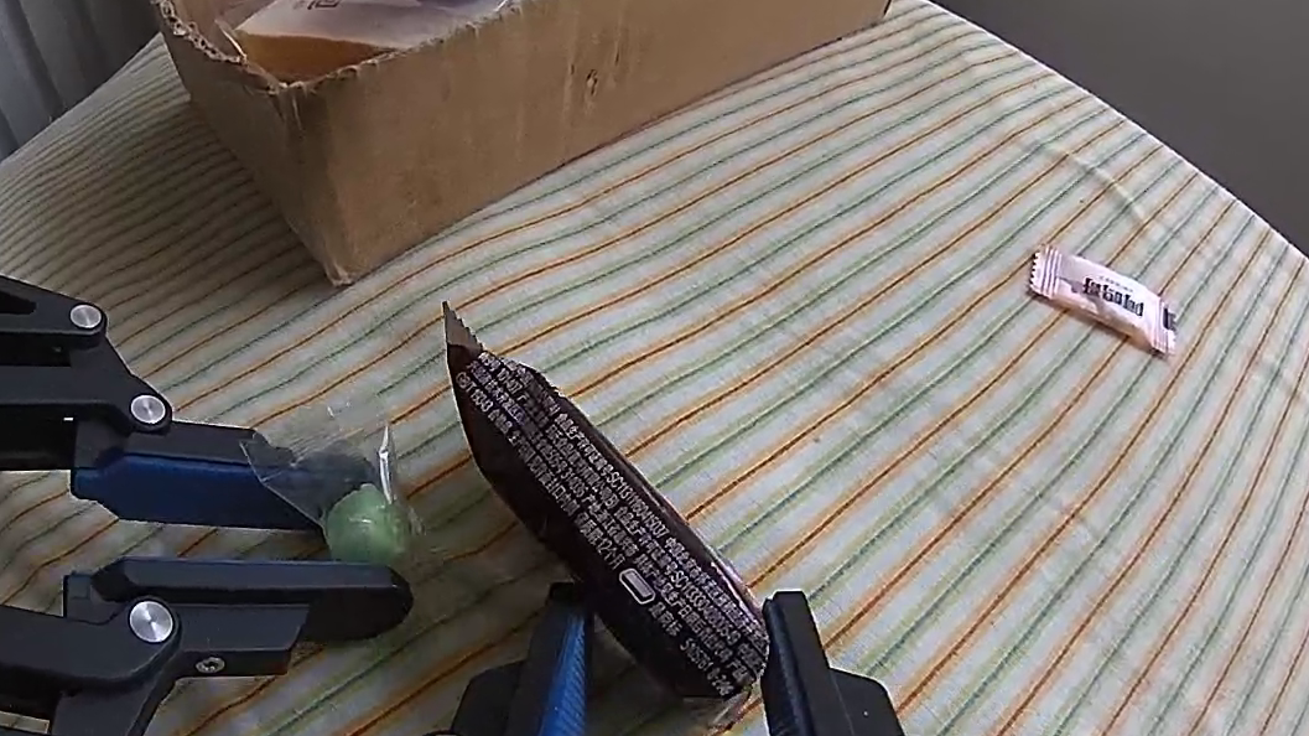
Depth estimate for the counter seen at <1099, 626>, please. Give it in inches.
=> 5 inches
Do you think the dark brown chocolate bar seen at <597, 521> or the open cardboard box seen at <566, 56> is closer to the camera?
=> The dark brown chocolate bar
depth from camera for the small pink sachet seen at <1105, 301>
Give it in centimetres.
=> 19 centimetres
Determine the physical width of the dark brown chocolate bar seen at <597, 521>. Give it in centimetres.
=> 2 centimetres
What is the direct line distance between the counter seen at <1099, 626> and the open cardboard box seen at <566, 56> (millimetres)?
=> 184 millimetres
